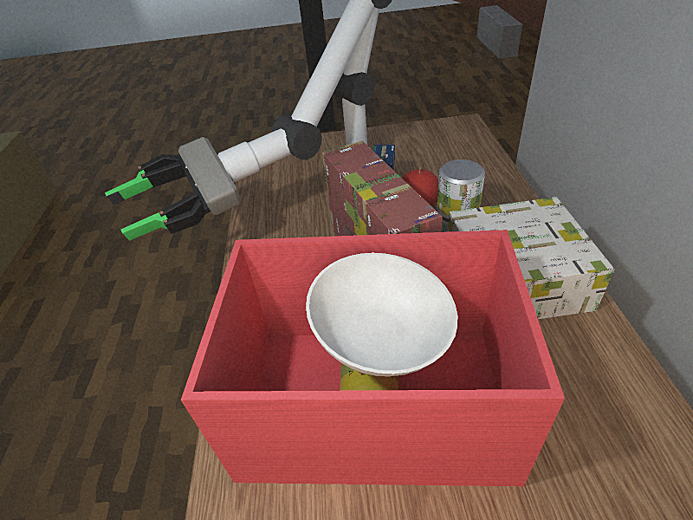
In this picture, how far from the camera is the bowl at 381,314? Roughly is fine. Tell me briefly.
19 inches or so.
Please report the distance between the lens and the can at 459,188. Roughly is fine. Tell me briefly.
Around 26 inches.
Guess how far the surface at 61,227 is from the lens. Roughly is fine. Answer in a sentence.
The surface at 61,227 sits about 88 inches away.
